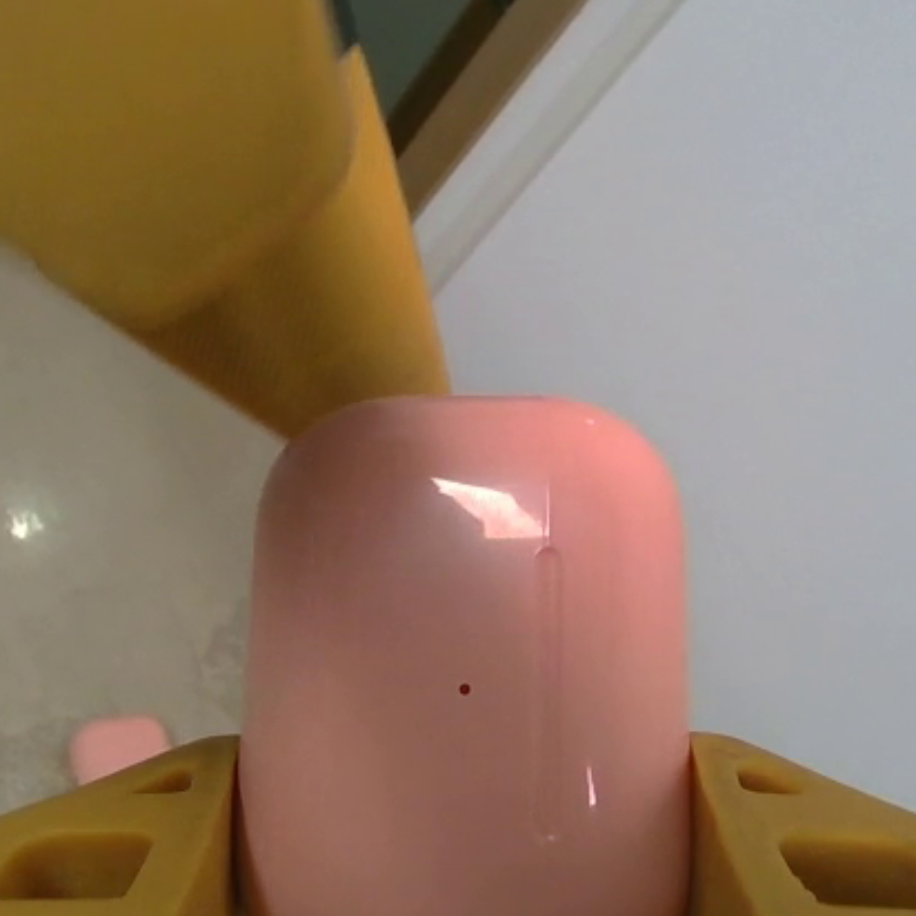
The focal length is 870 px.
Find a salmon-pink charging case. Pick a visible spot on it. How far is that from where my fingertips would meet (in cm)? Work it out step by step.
Where the fingertips would meet: at (479, 801), depth ≈ 9.4 cm
Salmon-pink charging case: at (463, 750), depth ≈ 7.6 cm
Forward = object depth - fingertip depth = 7.6 - 9.4 = -1.8 cm
Right of the fingertips ≈ -0.2 cm
Down from the fingertips ≈ -1.1 cm
Distance = √(forward² + right² + down²) = √((-1.8)² + (-0.2)² + (-1.1)²) = 2.1 cm
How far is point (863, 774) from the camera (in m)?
0.55
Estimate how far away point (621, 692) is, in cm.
7.9
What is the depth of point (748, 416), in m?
0.58
